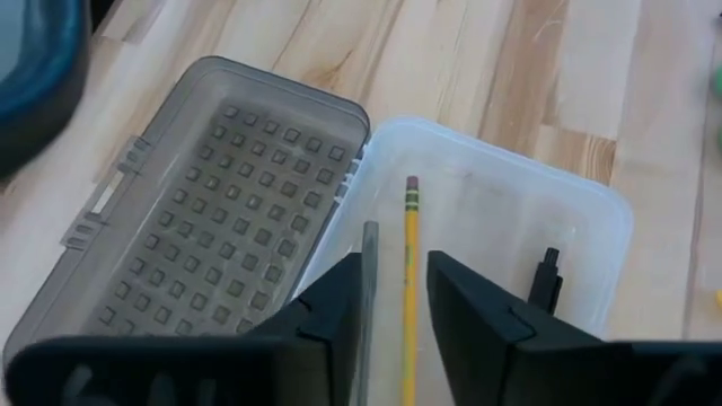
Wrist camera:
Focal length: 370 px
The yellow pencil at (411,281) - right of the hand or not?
Yes.
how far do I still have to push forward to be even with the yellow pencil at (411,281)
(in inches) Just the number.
3.1
